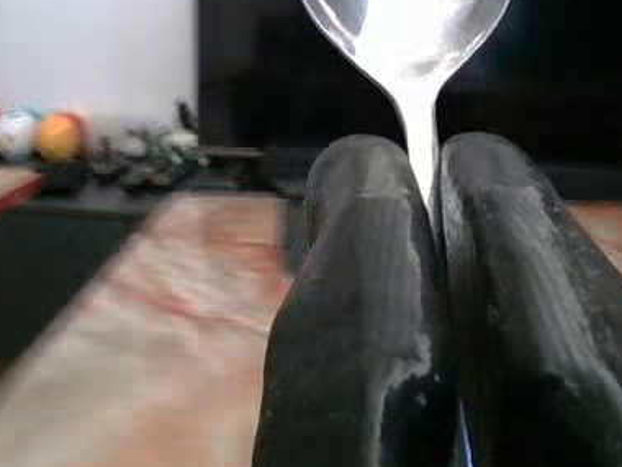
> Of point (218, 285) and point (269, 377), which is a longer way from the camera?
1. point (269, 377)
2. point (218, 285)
2. point (218, 285)
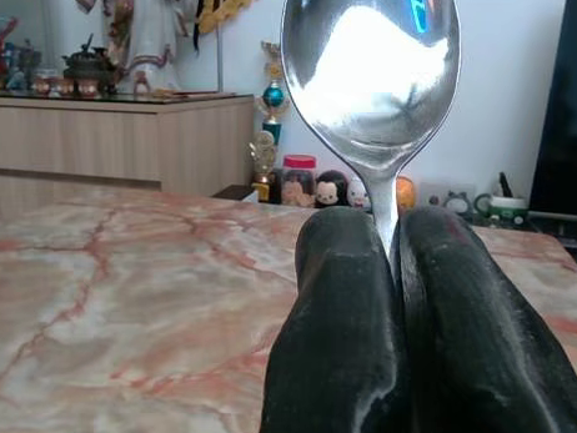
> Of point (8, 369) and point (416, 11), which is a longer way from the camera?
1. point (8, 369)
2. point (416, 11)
1. point (8, 369)
